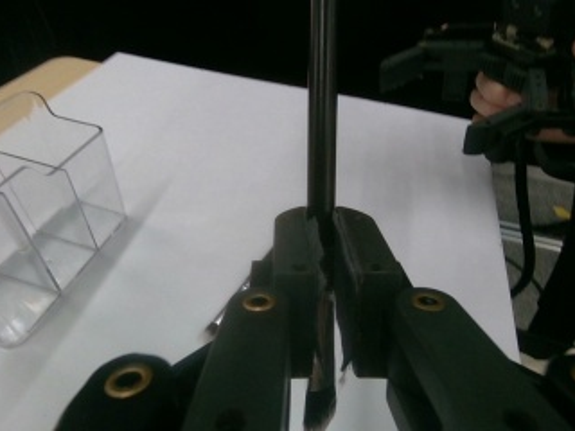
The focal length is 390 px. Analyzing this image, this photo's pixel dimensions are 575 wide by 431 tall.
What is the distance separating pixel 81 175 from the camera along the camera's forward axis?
10.00 inches

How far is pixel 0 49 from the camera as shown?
1100mm

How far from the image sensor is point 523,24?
27.7 cm

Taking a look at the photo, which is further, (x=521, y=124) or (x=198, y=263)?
(x=198, y=263)

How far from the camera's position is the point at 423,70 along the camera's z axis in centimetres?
31.6

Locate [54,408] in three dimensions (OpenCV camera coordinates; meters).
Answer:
(-0.131, 0.109, 0.217)

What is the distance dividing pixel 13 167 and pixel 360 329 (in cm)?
27.7

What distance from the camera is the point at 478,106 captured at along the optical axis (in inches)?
12.52

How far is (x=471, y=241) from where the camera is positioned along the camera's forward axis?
33.8cm

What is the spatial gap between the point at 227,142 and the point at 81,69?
290 millimetres

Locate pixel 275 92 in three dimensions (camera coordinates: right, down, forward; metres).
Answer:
(-0.015, -0.156, 0.494)

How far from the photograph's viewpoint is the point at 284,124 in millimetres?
442

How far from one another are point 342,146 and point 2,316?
329mm

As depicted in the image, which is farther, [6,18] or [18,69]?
[18,69]

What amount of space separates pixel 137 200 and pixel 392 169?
0.249m

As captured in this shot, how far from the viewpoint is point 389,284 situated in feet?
0.228

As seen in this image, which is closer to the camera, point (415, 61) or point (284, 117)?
point (415, 61)

